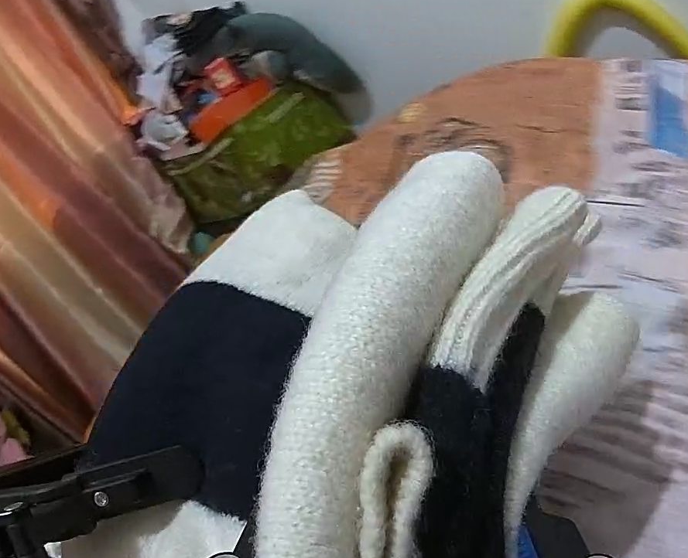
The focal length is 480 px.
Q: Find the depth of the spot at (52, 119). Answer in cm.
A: Close to 155 cm.
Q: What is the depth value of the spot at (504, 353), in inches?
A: Somewhere near 4 in.
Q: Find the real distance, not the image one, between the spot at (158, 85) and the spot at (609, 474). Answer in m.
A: 1.97 m or so.
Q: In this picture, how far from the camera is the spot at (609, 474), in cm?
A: I'd estimate 17 cm.
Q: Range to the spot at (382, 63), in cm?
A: About 152 cm from the camera.
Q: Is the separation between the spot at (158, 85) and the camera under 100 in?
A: Yep
